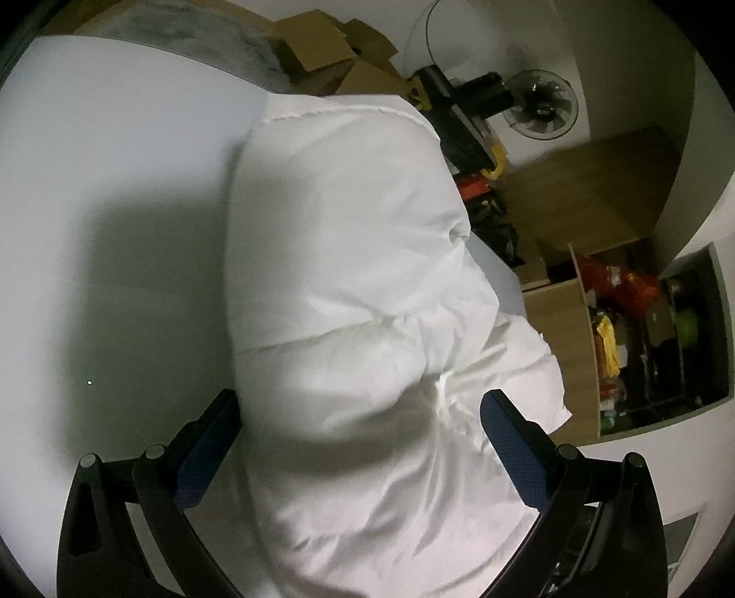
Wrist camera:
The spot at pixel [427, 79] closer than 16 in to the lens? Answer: no
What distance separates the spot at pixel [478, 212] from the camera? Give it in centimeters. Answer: approximately 163.0 cm
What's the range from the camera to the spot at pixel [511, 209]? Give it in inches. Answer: approximately 71.4 in
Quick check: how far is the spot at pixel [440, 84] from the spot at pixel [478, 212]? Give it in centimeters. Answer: approximately 87.9 cm
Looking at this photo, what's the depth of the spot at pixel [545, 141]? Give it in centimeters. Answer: approximately 146.7 cm
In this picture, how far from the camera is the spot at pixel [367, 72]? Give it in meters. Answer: approximately 0.703 m
